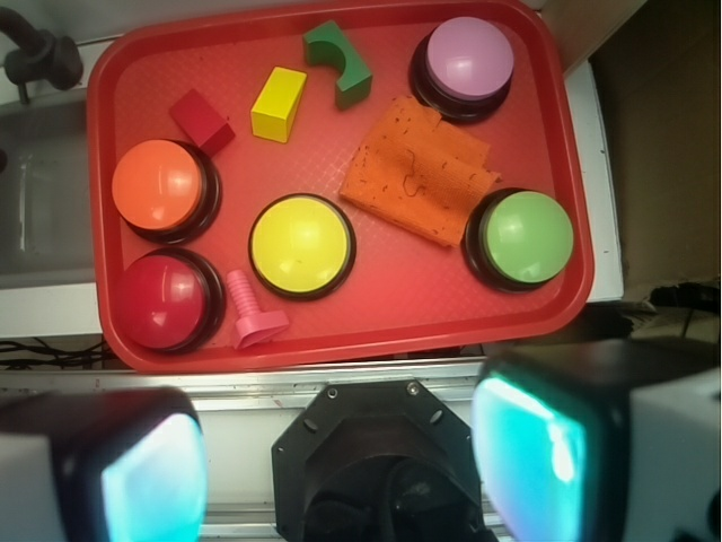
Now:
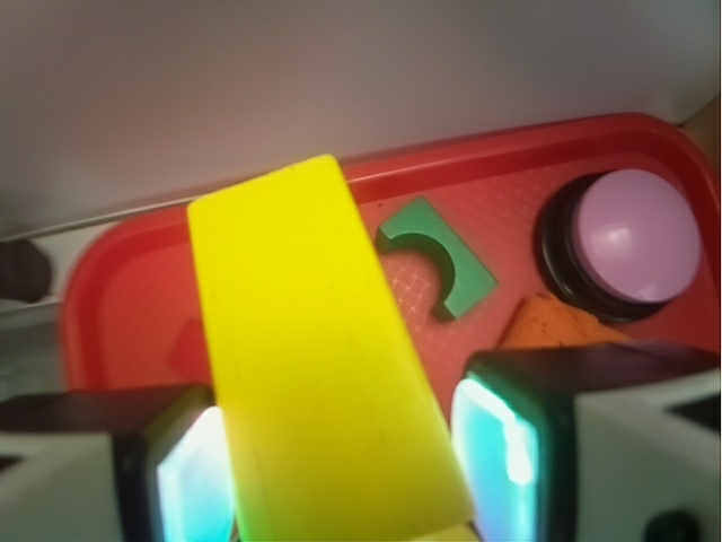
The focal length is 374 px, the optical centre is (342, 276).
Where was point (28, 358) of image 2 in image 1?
[58, 125]
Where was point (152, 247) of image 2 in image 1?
[154, 51]
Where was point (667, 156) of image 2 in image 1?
[515, 25]
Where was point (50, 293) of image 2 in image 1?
[80, 83]
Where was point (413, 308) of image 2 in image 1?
[323, 101]
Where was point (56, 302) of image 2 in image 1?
[84, 87]
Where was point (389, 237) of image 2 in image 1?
[308, 42]
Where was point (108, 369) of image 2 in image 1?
[116, 129]
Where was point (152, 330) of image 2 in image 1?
[149, 104]
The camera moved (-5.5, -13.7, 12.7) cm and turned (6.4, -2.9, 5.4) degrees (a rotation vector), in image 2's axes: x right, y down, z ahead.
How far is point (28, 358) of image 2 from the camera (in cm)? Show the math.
In image 1: (58, 125)
Lens distortion: too large to triangulate
Estimated depth ≈ 23.7 cm
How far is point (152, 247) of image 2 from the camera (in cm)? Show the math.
In image 1: (154, 51)
Lens distortion: too large to triangulate
Estimated depth ≈ 23.4 cm
